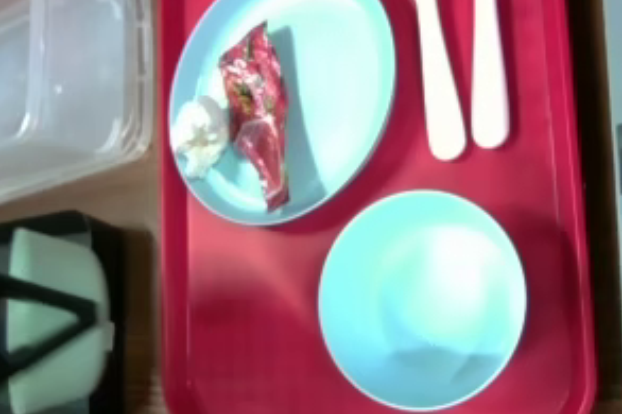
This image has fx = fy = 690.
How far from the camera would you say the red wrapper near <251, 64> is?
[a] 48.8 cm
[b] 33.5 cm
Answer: a
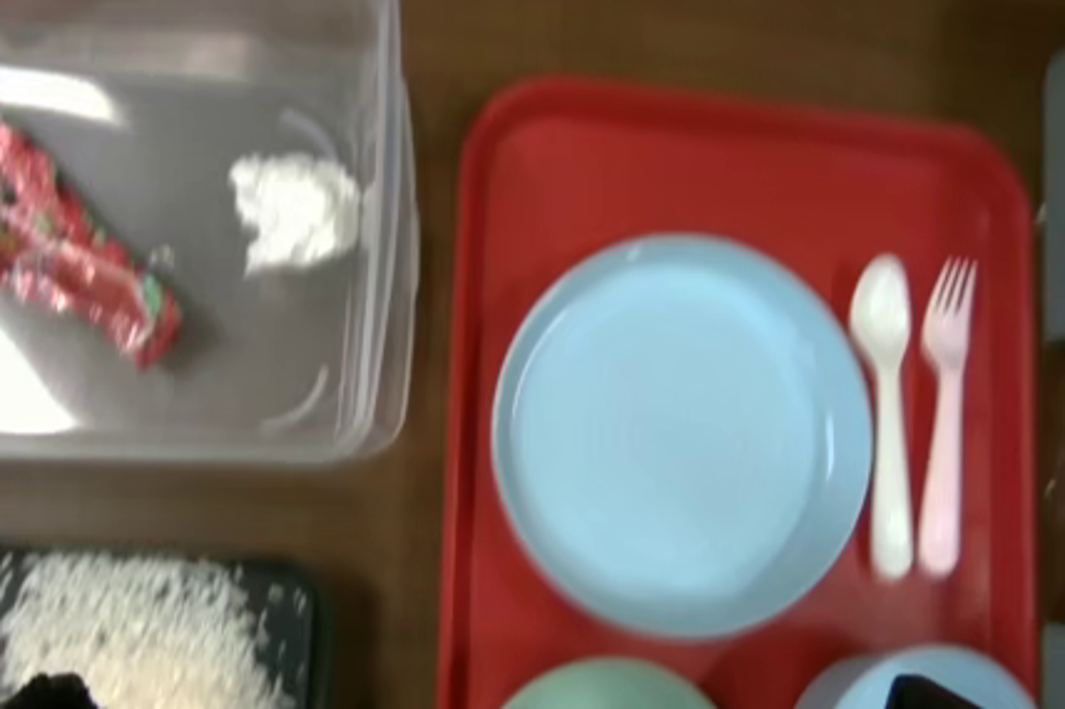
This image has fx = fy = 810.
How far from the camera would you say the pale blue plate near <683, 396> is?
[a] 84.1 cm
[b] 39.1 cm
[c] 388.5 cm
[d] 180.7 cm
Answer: b
